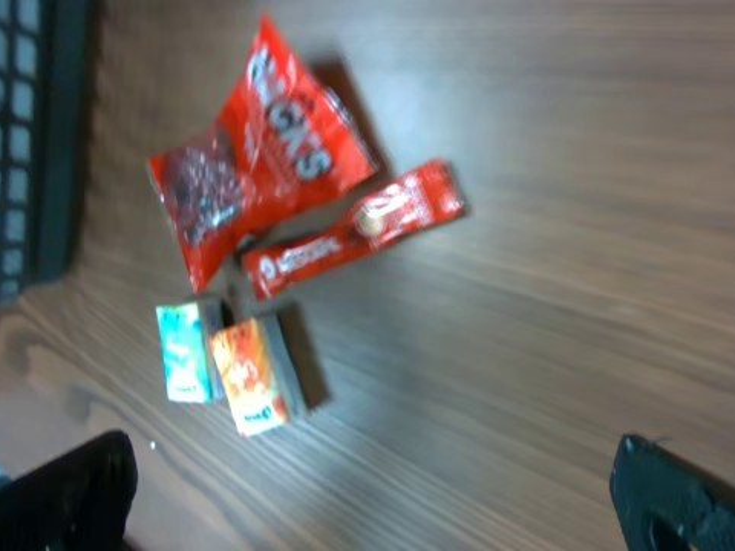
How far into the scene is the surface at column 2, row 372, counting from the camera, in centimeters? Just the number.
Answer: 58.9
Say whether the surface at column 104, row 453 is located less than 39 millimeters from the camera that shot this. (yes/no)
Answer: no
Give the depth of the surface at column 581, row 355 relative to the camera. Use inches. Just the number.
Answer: 9.8
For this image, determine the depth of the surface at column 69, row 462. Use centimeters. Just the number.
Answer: 7.7
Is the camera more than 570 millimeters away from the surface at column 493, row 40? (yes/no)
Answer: no
